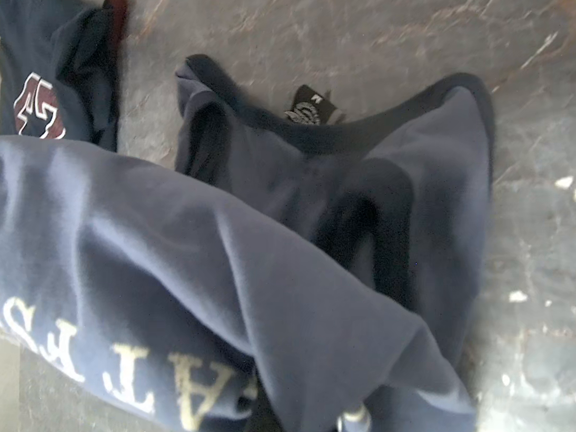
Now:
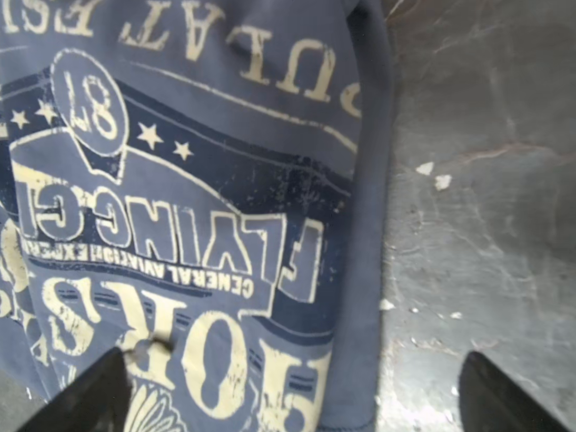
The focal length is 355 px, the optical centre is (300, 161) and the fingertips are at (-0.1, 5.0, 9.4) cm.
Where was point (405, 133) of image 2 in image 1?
[546, 151]
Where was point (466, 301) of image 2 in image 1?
out of view
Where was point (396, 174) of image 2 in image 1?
[535, 185]
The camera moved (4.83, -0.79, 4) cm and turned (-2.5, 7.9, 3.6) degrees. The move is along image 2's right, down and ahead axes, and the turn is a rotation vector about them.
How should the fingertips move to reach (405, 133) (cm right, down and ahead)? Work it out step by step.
Same point in image 1: (546, 151)
Lens distortion: small
Without the rotation = (546, 151) rotated by (2.5, -7.9, -3.6) degrees = (479, 124)
Disparity in x = 479 - 405 = 74 px
Pixels from centre = 479 - 300 = 179 px
Depth = (focal length · move right - pixels from centre · move ahead) / disparity = (355 · 4.83 - 179 · 4) / 74 = (1714.65 - 716) / 74 = 998.65 / 74 = 13.5 cm
Right of the camera = (x - centre x) · depth / focal length = (405 - 300) · 13.5 / 355 = 4.0 cm
Down from the camera = (y - centre y) · depth / focal length = (133 - 161) · 13.5 / 355 = -1.1 cm
From the fingertips = (right, down, depth) - fingertips = (4.0, -1.1, 13.5) - (-0.1, 5.0, 9.4) = (4.1, -6.1, 4.1) cm
Between the fingers? no
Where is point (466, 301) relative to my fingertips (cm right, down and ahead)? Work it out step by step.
Same point in image 1: out of view, so can't triangulate
Estimated depth ≈ 12.8 cm
Right of the camera ≈ 6.0 cm
Down from the camera ≈ 4.7 cm
From the fingertips = (right, down, depth) - fingertips = (6.0, 4.7, 12.8) - (-0.1, 5.0, 9.4) = (6.1, -0.3, 3.4) cm
Between the fingers? no
